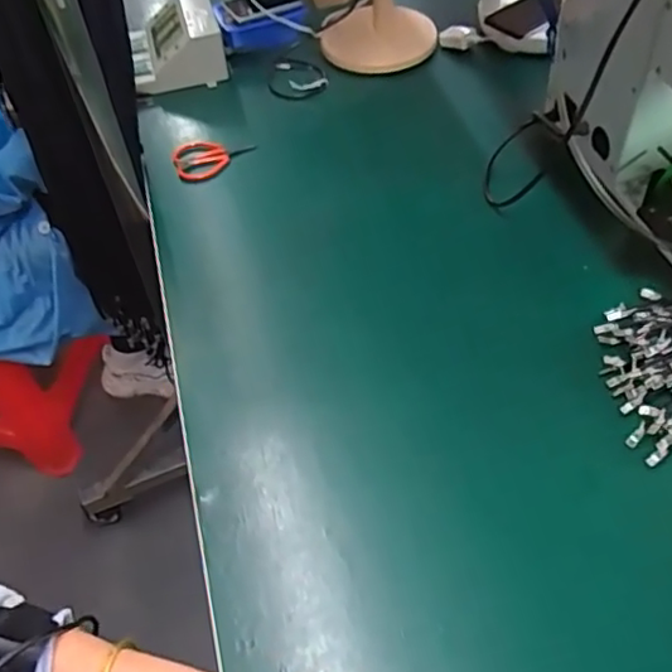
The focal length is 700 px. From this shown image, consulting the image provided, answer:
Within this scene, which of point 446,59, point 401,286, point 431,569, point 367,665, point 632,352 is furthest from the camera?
point 446,59

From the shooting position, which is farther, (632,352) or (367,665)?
(632,352)

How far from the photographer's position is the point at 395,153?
3.182ft

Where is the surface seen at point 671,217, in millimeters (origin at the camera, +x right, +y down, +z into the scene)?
(396, -141, 842)

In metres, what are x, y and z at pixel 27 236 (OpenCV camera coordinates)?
(-0.496, -0.160, 1.102)

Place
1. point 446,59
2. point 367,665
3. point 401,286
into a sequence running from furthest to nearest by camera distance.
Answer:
point 446,59 → point 401,286 → point 367,665

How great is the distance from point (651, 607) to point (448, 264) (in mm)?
427

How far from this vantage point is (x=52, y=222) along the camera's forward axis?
3.582 ft

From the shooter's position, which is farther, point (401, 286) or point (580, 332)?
point (401, 286)

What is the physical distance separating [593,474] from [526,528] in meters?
0.085

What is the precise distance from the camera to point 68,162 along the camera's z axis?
1016 mm

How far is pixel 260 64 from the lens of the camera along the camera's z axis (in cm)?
115.1

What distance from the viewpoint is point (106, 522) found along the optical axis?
1452 millimetres

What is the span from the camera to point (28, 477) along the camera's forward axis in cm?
158.4

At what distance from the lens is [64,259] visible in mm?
1125

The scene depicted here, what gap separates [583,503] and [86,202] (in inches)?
31.70

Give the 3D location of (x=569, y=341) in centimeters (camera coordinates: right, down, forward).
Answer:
(25.1, 0.5, 76.9)

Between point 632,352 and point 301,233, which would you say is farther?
point 301,233

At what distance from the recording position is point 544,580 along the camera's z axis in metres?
0.648

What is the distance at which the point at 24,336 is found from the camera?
121.7 centimetres

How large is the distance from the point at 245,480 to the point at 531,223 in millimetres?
472

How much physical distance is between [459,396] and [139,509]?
985mm

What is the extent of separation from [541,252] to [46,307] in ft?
2.715
